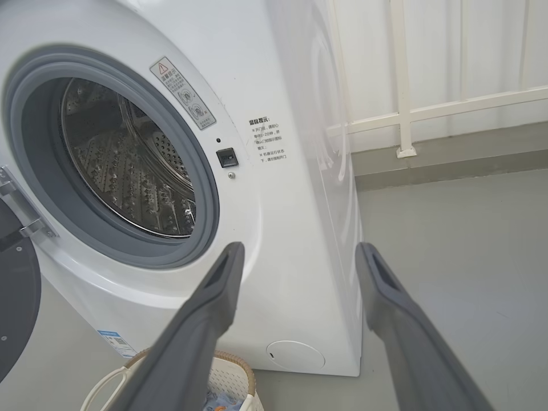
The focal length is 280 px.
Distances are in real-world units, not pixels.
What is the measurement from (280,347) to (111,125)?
556 mm

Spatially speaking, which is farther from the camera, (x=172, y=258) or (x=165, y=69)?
(x=172, y=258)

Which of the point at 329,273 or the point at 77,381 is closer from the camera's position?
the point at 329,273

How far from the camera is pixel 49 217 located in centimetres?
46.5

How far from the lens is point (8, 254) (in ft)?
1.438

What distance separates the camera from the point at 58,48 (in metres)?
0.302

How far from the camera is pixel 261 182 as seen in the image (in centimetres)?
30.7

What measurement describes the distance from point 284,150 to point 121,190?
1.375 ft

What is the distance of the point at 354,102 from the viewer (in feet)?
3.357

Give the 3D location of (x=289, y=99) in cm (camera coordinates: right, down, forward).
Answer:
(1.3, -9.7, 25.4)

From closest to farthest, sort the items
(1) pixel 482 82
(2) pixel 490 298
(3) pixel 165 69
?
(3) pixel 165 69
(2) pixel 490 298
(1) pixel 482 82

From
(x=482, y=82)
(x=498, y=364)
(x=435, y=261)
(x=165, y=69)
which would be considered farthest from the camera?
(x=482, y=82)

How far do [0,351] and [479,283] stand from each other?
2.913ft

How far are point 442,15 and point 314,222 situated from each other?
924mm

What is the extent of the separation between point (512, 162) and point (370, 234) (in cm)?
56.1

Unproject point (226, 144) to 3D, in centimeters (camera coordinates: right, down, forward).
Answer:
(-5.3, -6.7, 31.1)

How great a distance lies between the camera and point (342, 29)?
0.910 meters

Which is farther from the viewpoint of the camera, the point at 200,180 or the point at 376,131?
the point at 376,131

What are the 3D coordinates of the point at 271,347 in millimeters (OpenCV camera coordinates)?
(-5, 245, 481)

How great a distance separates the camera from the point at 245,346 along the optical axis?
50.0 centimetres

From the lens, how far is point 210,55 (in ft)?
0.818

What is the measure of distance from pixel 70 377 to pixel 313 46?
912mm

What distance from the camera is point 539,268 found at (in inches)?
22.15
